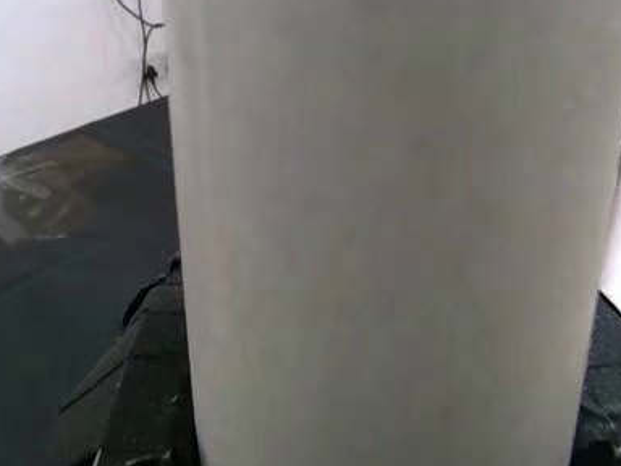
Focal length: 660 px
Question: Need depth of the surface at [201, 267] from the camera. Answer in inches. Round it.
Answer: 2 inches

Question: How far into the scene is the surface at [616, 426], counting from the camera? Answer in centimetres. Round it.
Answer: 6 centimetres

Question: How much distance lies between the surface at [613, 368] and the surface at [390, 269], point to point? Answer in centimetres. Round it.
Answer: 3 centimetres

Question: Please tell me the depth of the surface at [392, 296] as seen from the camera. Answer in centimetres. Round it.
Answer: 5 centimetres

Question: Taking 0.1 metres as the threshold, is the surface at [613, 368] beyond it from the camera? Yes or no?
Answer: no

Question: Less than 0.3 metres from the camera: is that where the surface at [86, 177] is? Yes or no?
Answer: no

